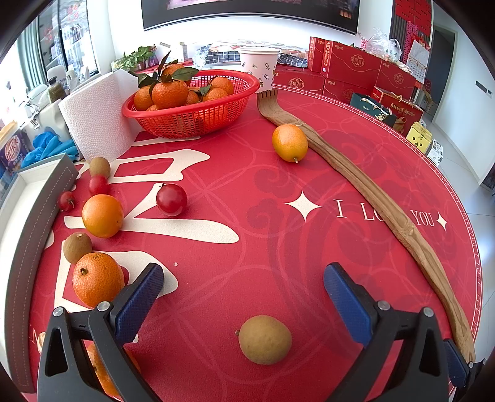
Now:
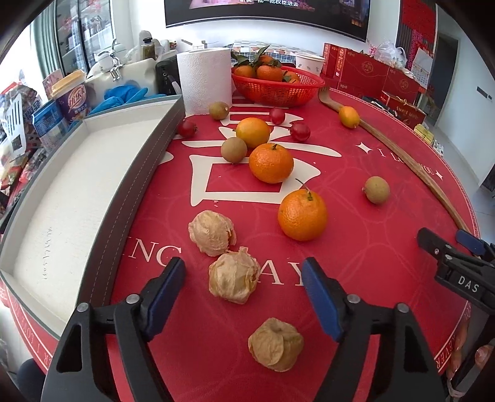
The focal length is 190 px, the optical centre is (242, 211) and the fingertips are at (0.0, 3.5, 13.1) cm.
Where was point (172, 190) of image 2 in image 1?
[47, 286]
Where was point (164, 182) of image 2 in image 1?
[44, 274]
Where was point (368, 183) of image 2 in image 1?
[246, 329]
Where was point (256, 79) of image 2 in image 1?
[143, 111]
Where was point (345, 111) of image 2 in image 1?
[280, 136]
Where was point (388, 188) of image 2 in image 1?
[289, 339]
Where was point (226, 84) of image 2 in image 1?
[110, 127]
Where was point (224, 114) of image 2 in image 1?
[105, 173]
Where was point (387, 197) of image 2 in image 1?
[284, 353]
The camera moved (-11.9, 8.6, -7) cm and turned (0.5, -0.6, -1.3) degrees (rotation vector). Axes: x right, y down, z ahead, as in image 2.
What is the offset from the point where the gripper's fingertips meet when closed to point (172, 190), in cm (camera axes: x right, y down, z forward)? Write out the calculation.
In image 1: (47, 286)
Lens distortion: too large to triangulate
Depth by eye ≈ 16.2 cm
Right of the camera ≈ -6.3 cm
Down from the camera ≈ -1.9 cm
From the fingertips = (right, down, depth) - fingertips = (-6.3, -1.9, 16.2) - (0.0, 3.5, 13.1) = (-6.3, -5.4, 3.1) cm
Is that point where the fingertips would close? no
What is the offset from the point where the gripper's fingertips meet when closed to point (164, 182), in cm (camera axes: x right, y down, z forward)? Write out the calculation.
In image 1: (44, 274)
Lens distortion: too large to triangulate
Depth by eye ≈ 16.9 cm
Right of the camera ≈ -7.5 cm
Down from the camera ≈ -2.8 cm
From the fingertips = (right, down, depth) - fingertips = (-7.5, -2.8, 16.9) - (0.0, 3.5, 13.1) = (-7.5, -6.3, 3.8) cm
Is that point where the fingertips would close? no
